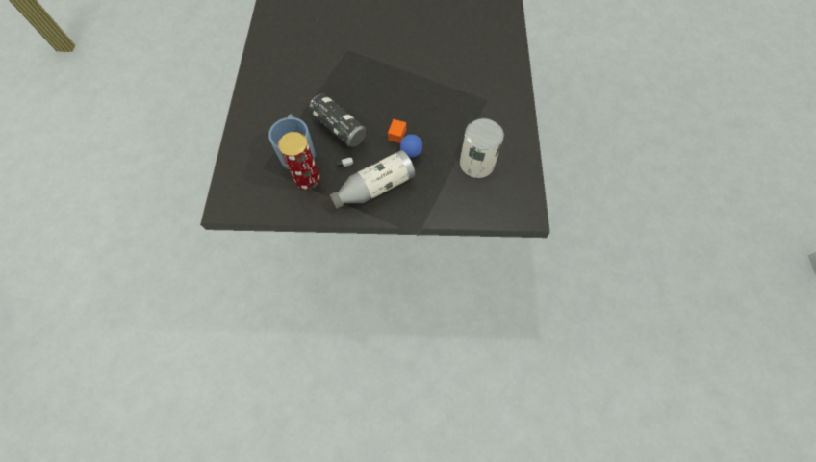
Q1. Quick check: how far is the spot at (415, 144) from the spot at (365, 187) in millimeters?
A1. Around 146 millimetres

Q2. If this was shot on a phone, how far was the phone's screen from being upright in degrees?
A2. Around 65 deg

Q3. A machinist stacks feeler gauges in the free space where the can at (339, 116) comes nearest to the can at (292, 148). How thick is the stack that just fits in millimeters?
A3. Around 84 millimetres

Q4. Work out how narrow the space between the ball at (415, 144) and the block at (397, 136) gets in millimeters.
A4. Around 9 millimetres

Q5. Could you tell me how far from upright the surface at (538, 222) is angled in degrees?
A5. Around 90 deg

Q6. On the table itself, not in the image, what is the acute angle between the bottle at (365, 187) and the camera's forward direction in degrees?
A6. Around 59 deg

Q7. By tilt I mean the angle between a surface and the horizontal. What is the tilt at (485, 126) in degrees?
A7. Around 0 deg

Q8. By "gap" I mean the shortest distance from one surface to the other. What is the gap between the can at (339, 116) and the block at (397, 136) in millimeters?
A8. Around 48 millimetres

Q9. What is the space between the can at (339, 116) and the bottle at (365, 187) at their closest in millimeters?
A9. Around 77 millimetres

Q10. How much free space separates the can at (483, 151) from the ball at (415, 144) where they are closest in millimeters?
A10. Around 83 millimetres

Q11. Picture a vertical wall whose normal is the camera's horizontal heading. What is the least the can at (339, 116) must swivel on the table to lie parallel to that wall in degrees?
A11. Around 44 deg

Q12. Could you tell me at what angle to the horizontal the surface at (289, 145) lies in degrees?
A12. Around 1 deg

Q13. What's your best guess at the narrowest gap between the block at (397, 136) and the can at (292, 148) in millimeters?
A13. Around 171 millimetres

